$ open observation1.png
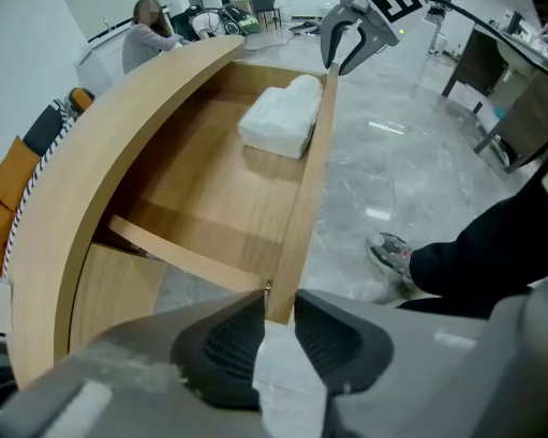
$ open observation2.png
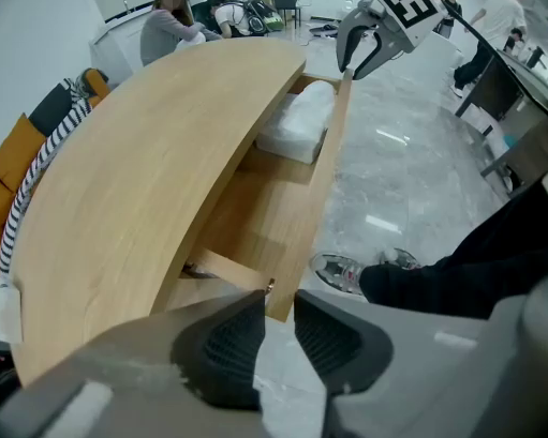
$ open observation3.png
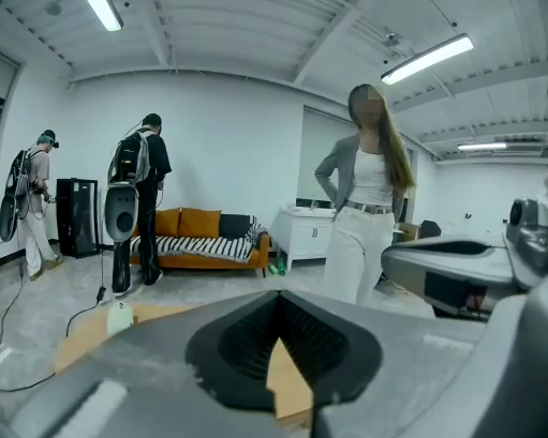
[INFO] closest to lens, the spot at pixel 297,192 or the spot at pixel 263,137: The spot at pixel 263,137.
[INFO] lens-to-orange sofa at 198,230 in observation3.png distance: 73 inches.
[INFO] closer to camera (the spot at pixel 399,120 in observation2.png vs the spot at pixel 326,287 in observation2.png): The spot at pixel 326,287 in observation2.png.
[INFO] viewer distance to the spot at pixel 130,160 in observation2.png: 5 inches.
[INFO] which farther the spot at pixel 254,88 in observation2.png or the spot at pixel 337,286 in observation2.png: The spot at pixel 337,286 in observation2.png.
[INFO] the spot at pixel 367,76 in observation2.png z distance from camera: 38 inches.
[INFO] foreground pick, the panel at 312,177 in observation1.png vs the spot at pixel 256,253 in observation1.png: The panel at 312,177 in observation1.png.
